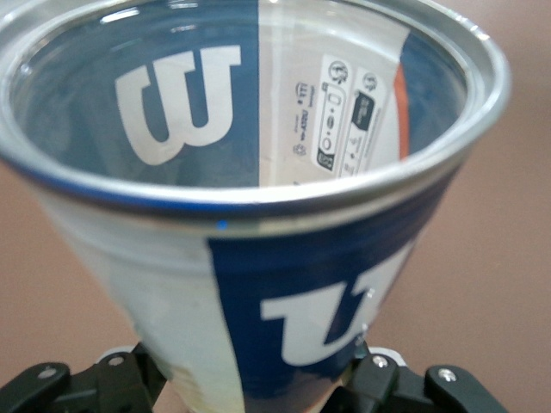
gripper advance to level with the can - 0.6 inches
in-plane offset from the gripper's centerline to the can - Left: 0.3 inches, then up: 3.4 inches
